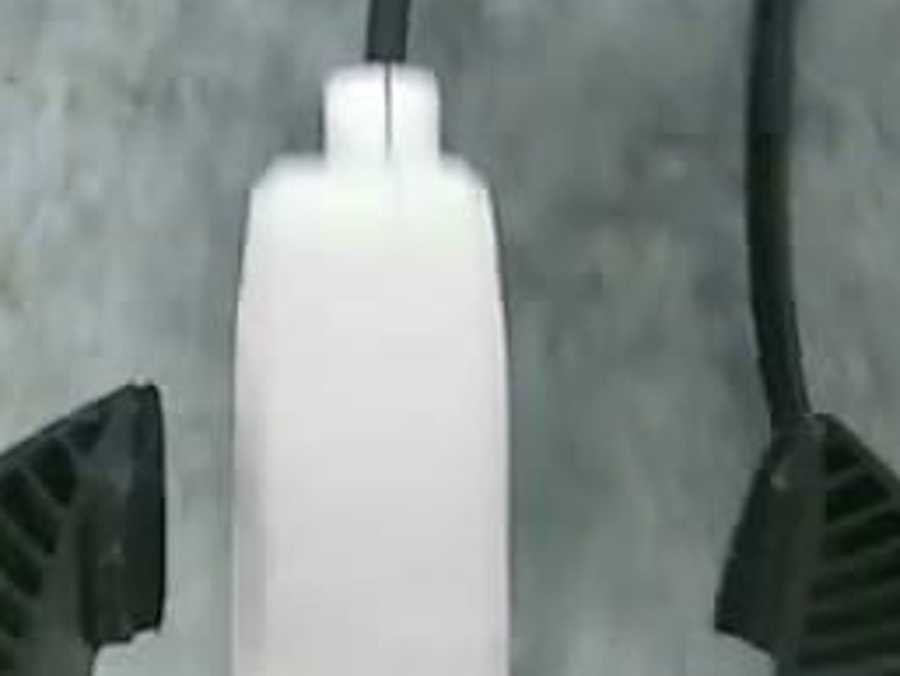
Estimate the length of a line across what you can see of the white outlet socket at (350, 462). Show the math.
True size ~ 2.1 cm
Edge pixels: (236, 462), (509, 462)
Size in pixels = 509 - 236 = 273 px
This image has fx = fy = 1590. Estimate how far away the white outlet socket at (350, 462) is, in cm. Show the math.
Distance from the camera = focal length * true size / size in pixels = 1590 * 2.1 / 273 = 12.2 cm
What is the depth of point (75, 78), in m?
0.152
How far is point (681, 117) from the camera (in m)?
0.153
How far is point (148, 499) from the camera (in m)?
0.124
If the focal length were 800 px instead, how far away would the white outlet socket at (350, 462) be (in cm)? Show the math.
Distance from the camera = focal length * true size / size in pixels = 800 * 2.1 / 273 = 6.2 cm
